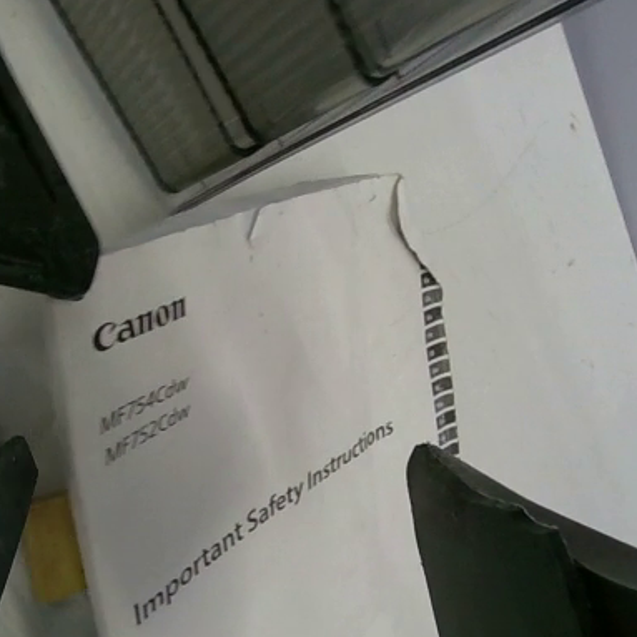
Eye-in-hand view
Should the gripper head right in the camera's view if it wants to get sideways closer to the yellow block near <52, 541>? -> no
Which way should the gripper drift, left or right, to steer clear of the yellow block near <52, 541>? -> right
